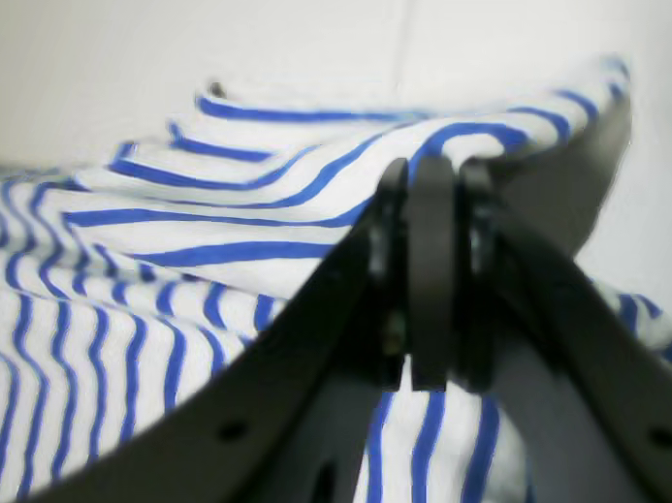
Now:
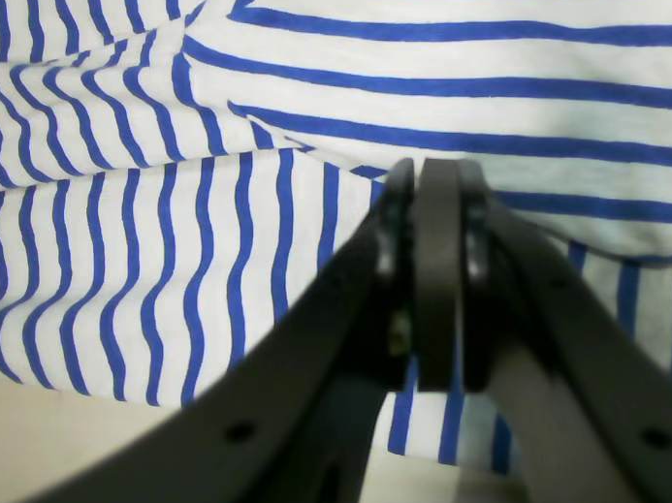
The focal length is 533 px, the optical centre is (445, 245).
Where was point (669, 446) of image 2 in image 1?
on the gripper
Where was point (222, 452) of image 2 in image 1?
on the gripper
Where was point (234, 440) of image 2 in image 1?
on the gripper
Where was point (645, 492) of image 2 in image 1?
on the gripper
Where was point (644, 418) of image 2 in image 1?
on the gripper
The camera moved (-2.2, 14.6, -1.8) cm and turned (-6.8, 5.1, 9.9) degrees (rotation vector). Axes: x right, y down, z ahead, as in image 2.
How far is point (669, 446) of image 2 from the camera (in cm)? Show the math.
Same point in image 1: it moves with the camera, so can't triangulate
Depth by eye ≈ 5.8 cm
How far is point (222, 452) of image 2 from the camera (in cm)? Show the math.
Same point in image 1: it moves with the camera, so can't triangulate
Depth by eye ≈ 5.5 cm
